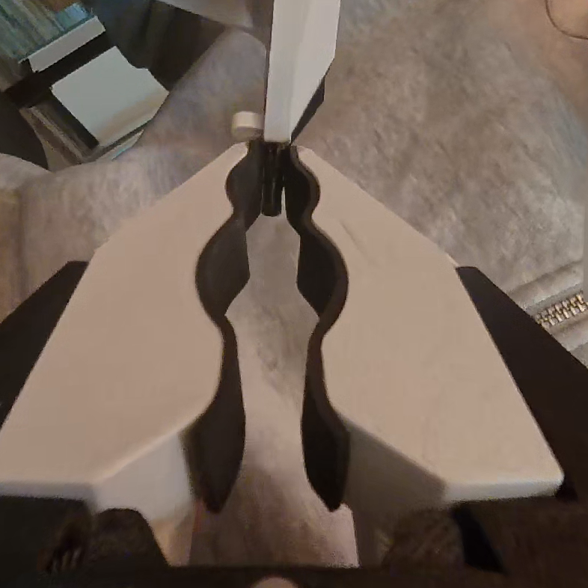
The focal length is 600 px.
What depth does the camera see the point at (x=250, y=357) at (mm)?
219 mm

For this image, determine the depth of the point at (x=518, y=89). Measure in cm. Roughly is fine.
24 cm

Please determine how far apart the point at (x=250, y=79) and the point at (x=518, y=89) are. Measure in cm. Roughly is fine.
12 cm

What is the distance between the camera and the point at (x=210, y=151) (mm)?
254 mm

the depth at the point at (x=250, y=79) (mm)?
278 mm

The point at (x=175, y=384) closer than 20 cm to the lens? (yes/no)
yes

